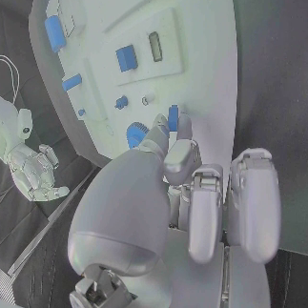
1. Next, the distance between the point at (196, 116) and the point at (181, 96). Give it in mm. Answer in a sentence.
The point at (181, 96) lies at a distance from the point at (196, 116) of about 25 mm.
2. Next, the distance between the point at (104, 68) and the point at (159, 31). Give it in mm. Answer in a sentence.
The point at (159, 31) lies at a distance from the point at (104, 68) of about 117 mm.
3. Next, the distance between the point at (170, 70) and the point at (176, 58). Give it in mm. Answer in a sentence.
The point at (176, 58) lies at a distance from the point at (170, 70) of about 13 mm.
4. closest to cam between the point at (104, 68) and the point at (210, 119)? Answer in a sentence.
In this photo, of the point at (104, 68) and the point at (210, 119), the one closer to the camera is the point at (210, 119).
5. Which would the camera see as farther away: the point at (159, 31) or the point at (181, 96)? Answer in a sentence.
Comparing the point at (159, 31) with the point at (181, 96), the object at greater depth is the point at (181, 96).
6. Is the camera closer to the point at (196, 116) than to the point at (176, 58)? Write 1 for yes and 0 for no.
0
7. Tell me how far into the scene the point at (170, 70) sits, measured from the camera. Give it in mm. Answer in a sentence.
Along the camera's viewing axis, the point at (170, 70) is 121 mm out.
